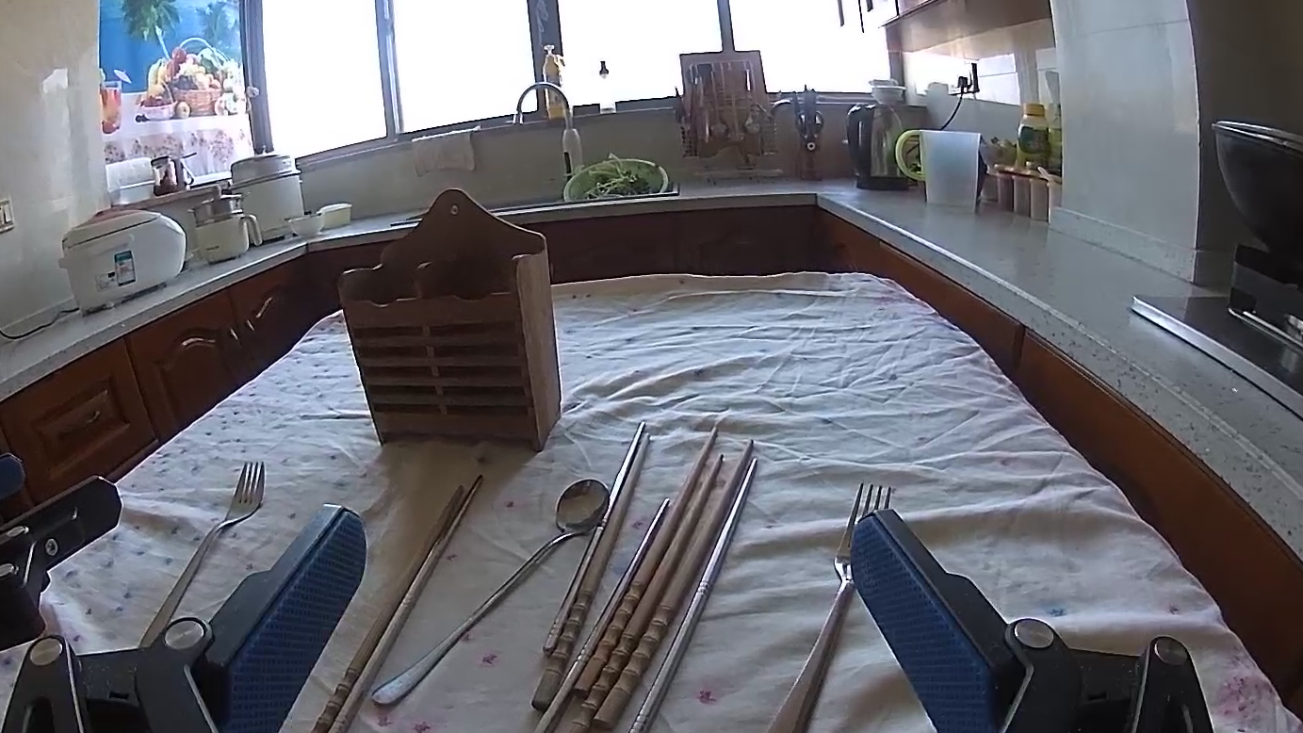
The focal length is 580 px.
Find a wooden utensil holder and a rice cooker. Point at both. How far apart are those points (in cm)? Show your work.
Wooden utensil holder: at (449, 322), depth ≈ 39.5 cm
Rice cooker: at (124, 254), depth ≈ 103.1 cm
Gap across the image ≈ 107.1 cm
Depth gap = 103.1 - 39.5 = 63.6 cm
Total distance = √(gap across the image² + depth gap²) = √(107.1² + 63.6²) = 124.6 cm
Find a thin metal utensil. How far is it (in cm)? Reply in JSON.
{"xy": [580, 505], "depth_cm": 32.8}
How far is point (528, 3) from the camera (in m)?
1.93
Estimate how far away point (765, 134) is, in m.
1.66
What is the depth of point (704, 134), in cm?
167.9
